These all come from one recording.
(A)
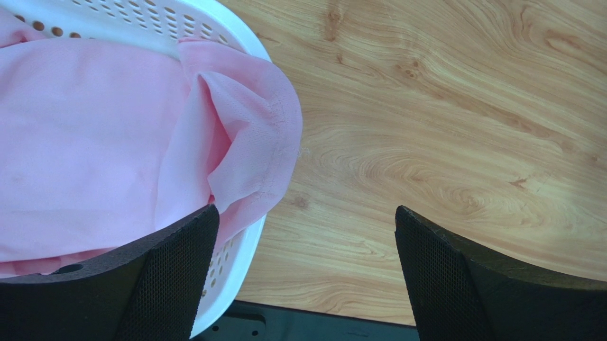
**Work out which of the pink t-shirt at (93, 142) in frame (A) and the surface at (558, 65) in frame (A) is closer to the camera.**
The pink t-shirt at (93, 142) in frame (A).

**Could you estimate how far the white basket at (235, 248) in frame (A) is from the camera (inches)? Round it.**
About 9 inches.

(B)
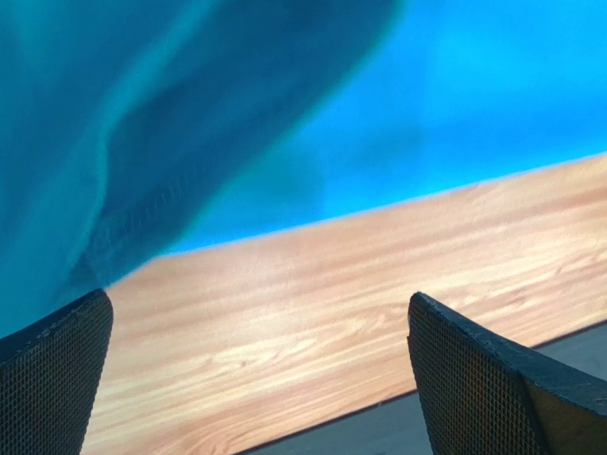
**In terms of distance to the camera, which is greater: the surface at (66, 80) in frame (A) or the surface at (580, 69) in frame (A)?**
The surface at (580, 69) in frame (A).

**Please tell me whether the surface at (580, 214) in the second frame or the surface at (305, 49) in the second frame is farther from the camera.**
The surface at (580, 214) in the second frame.

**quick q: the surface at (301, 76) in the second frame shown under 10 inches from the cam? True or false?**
True.

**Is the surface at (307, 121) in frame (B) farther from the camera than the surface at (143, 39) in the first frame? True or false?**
False.

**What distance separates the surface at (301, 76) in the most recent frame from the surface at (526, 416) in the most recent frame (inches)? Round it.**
About 4 inches.

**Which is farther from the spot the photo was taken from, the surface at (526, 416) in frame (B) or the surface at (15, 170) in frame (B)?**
The surface at (15, 170) in frame (B).

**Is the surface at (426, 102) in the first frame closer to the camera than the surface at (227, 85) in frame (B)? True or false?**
False.

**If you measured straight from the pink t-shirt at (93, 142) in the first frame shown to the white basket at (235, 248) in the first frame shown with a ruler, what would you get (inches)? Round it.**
About 5 inches.

